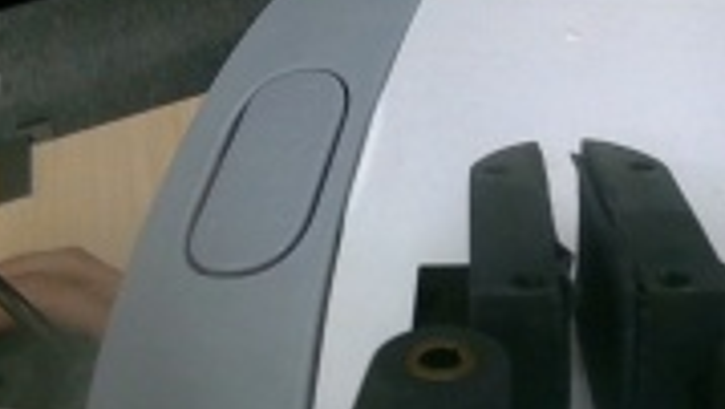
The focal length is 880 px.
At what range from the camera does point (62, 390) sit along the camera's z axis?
300 mm

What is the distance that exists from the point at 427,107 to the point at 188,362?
0.165 feet

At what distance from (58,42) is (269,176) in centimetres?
162.8

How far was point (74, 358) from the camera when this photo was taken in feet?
1.005

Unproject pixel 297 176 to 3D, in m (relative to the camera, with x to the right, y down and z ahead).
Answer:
(-0.010, -0.005, 0.140)

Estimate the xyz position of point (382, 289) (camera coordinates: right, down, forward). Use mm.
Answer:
(3, 10, 109)

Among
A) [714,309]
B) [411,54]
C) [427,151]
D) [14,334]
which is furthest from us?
[14,334]

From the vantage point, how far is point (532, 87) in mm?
140

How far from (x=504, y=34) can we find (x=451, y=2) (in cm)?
1.3

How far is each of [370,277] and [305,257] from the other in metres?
0.018

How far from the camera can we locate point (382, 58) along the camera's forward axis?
0.494ft

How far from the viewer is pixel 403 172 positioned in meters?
0.122

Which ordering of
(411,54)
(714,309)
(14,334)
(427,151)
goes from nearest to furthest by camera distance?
(714,309), (427,151), (411,54), (14,334)

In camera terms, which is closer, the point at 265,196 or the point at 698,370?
the point at 698,370

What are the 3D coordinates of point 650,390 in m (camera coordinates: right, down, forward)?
(0.027, 0.017, 0.080)

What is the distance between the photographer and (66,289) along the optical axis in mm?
321

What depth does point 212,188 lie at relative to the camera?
14.5cm

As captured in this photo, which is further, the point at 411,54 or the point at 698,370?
the point at 411,54

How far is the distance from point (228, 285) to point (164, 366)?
14 mm

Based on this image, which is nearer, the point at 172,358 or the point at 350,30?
the point at 172,358

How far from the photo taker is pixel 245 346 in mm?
125

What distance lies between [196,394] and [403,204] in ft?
0.124

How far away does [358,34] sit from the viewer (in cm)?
15.7
